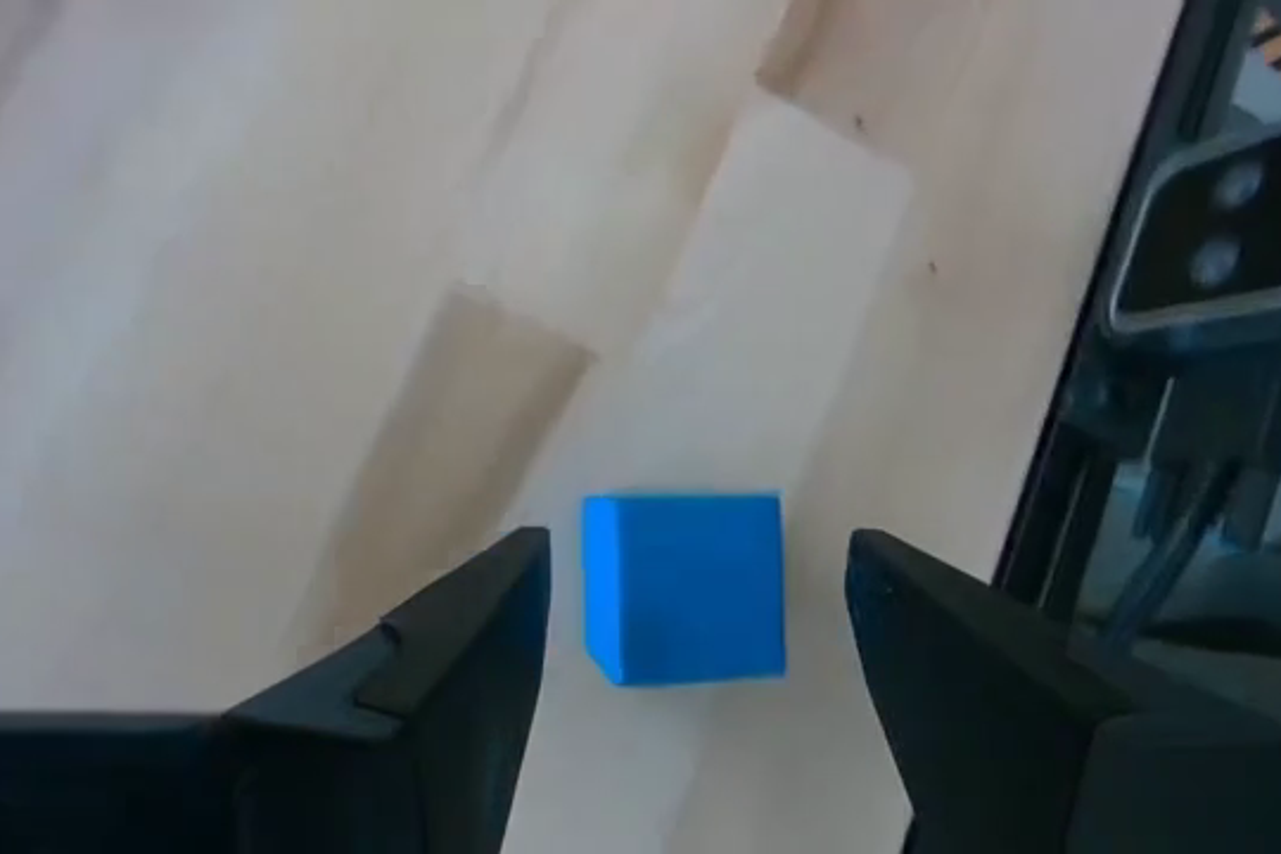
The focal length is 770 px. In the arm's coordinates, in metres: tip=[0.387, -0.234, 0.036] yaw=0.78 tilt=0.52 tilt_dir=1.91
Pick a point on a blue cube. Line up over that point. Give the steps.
Blue cube: at (686, 589)
Going straight down, the gripper lands at: (692, 564)
Error right in the image ≈ -0.001 m
Error up in the image ≈ -0.004 m
Image right, in the arm's axes = (cos(yaw), sin(yaw)) = (cos(0.78), sin(0.78)) = (0.711, 0.703)
Image up, in the arm's axes = (-sin(yaw), cos(yaw)) = (-0.703, 0.711)
Move = error right × image right + error up × image up = -0.001 × (0.711, 0.703) + (-0.004) × (-0.703, 0.711) = (0.002, -0.004) m
New position = tip + move = (0.387, -0.234) + (0.002, -0.004) = (0.389, -0.238) m
Length of the move = √(0.002² + (-0.004)²) = 0.004 m
Lined up to begin with (within 0.02 m)? 0.004 < 0.02, so yes
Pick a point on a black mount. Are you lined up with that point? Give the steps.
Black mount: at (1241, 202)
Going straight down, the gripper lands at: (692, 564)
Error right in the image ≈ 0.107 m
Error up in the image ≈ 0.066 m
Image right, in the arm's axes = (cos(yaw), sin(yaw)) = (cos(0.78), sin(0.78)) = (0.711, 0.703)
Image up, in the arm's axes = (-sin(yaw), cos(yaw)) = (-0.703, 0.711)
Move = error right × image right + error up × image up = 0.107 × (0.711, 0.703) + 0.066 × (-0.703, 0.711) = (0.030, 0.122) m
New position = tip + move = (0.387, -0.234) + (0.030, 0.122) = (0.417, -0.112) m
Length of the move = √(0.030² + 0.122²) = 0.126 m
Lined up (within 0.02 m)? 0.126 ≥ 0.02, so no
